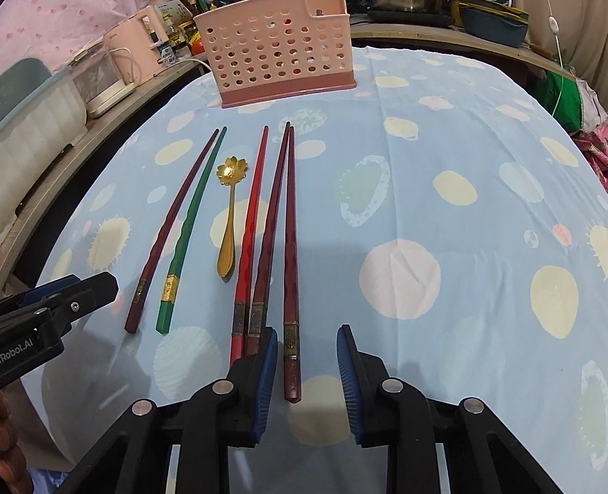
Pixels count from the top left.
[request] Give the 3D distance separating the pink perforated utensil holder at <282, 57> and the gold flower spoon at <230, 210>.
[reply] Straight line: 8.8 inches.
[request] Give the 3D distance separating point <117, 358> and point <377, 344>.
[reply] Straight line: 6.6 inches.
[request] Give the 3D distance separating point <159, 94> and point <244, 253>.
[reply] Straight line: 22.4 inches.
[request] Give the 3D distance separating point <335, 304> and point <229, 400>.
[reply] Straight line: 3.3 inches.
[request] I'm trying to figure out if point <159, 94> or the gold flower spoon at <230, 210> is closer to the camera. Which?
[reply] That's the gold flower spoon at <230, 210>.
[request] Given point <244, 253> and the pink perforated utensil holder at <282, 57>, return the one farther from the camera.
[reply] It would be the pink perforated utensil holder at <282, 57>.
